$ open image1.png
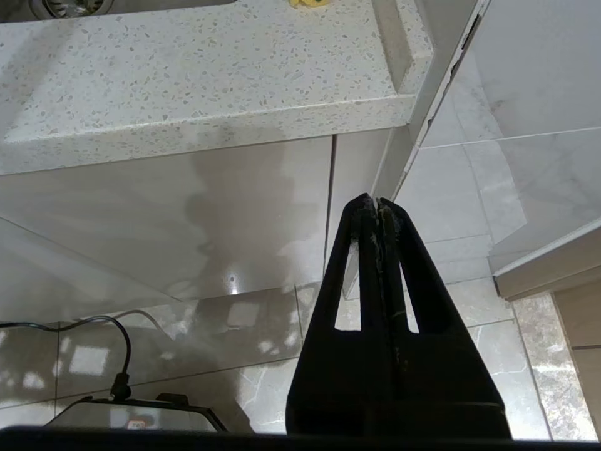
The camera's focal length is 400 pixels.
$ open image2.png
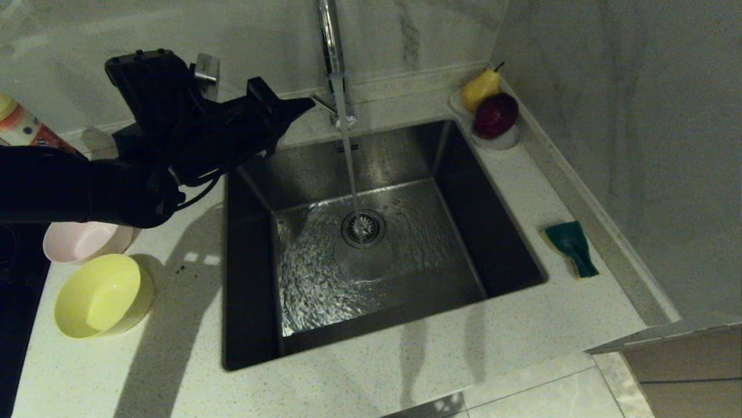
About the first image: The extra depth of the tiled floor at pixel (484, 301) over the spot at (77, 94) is 61 cm.
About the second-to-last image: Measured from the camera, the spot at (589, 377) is 80 cm away.
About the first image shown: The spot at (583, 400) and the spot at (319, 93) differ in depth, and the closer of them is the spot at (319, 93).
